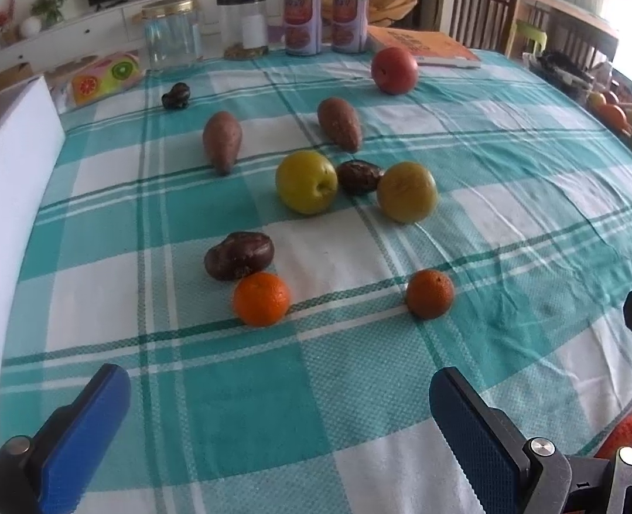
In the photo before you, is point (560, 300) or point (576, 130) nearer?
point (560, 300)

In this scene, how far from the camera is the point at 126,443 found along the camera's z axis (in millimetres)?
167

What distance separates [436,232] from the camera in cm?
29.0

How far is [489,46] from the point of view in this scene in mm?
1799

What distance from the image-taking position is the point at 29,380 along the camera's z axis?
0.18 meters

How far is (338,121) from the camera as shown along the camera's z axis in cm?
34.5

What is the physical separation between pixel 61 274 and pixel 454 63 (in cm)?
68.3

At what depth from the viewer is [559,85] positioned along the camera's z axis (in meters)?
0.73

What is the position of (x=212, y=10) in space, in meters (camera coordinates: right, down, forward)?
(-0.710, -1.845, 2.157)

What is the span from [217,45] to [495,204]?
1.699 feet

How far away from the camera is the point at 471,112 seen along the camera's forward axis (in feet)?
1.47

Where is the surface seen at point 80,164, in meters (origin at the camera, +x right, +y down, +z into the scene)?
(-0.264, -0.108, 0.339)

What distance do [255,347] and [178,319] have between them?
0.185 feet

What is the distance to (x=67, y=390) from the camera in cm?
18.1

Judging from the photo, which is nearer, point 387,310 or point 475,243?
point 387,310

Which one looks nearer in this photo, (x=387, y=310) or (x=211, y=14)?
(x=387, y=310)

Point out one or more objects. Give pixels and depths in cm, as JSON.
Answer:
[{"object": "yellow pears", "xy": [306, 182], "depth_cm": 26.7}]
